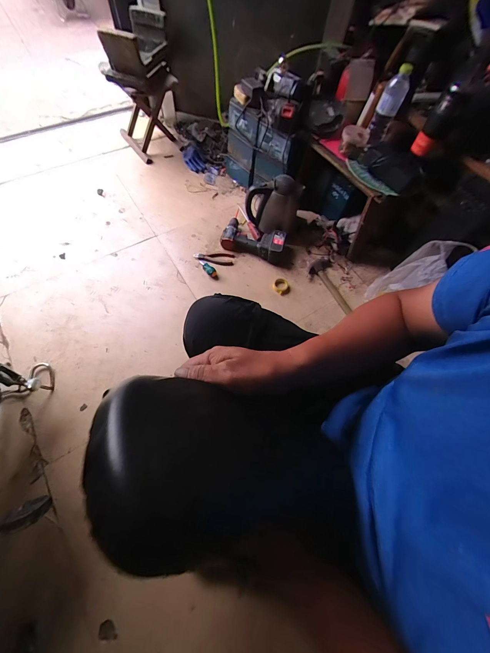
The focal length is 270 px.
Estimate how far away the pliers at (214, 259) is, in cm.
105.4
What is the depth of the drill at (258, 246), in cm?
108.2
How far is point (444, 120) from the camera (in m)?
0.804
